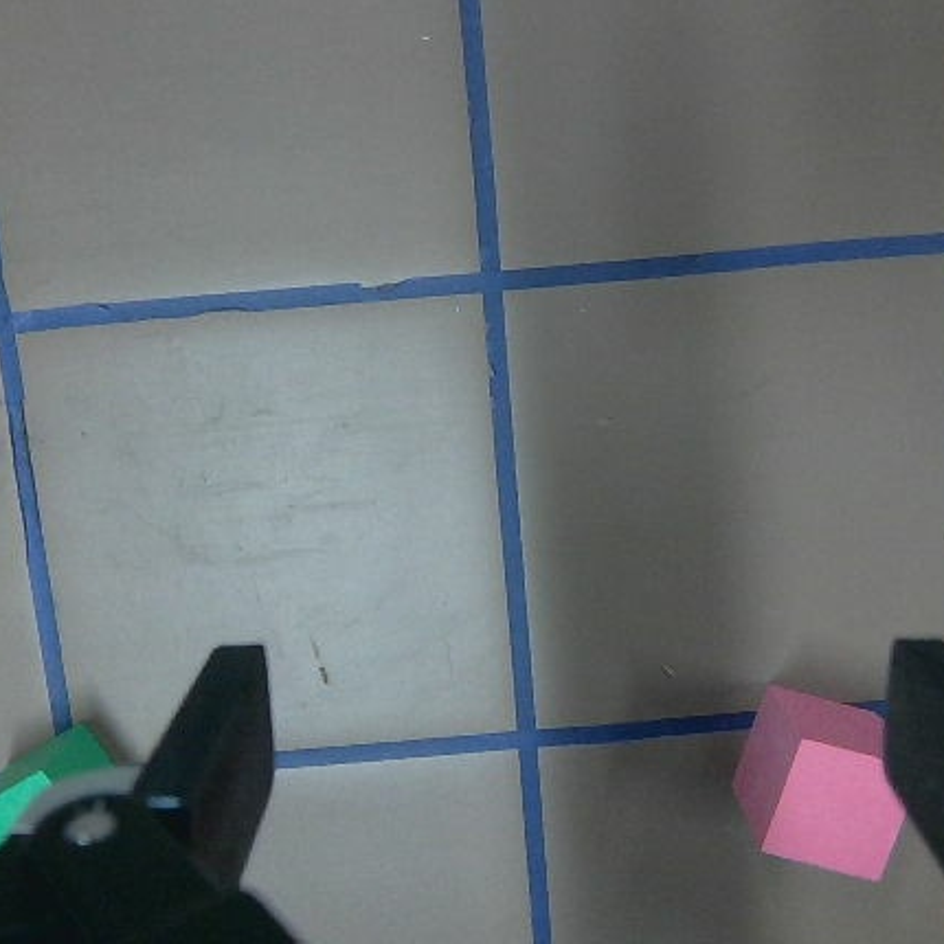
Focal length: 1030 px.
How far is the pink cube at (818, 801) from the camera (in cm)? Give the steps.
Physical span: about 8.2 cm
Opposite edges: (801, 864), (846, 704)
Span in the image = sqrt((846 - 801)^2 + (864 - 704)^2) = 166 px
Depth = focal length * physical span / span in the image = 1030 * 8.2 / 166 = 50.9 cm
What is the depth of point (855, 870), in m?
0.490
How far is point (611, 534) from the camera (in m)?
0.526
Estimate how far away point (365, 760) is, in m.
0.544
